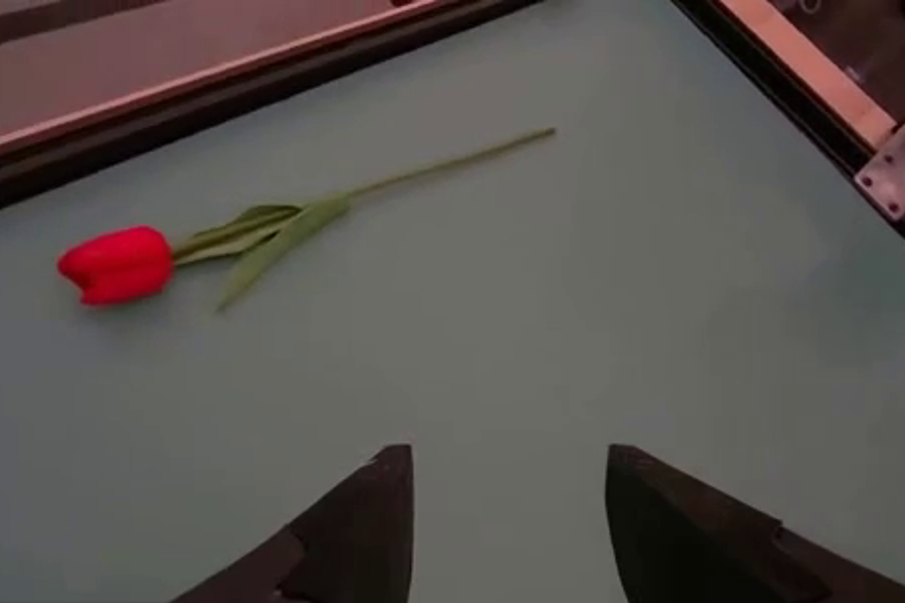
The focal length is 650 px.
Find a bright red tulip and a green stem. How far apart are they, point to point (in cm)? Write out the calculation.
Bright red tulip: pixel (118, 266), depth ≈ 29.5 cm
Green stem: pixel (536, 136), depth ≈ 45.7 cm
Offset across the image ≈ 24.2 cm
Depth offset = 45.7 − 29.5 = 16.2 cm
Total distance = √(offset across the image² + depth offset²) = √(24.2² + 16.2²) = 29.1 cm
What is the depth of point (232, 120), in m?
0.381
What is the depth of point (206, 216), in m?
0.349
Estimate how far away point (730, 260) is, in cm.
46.7
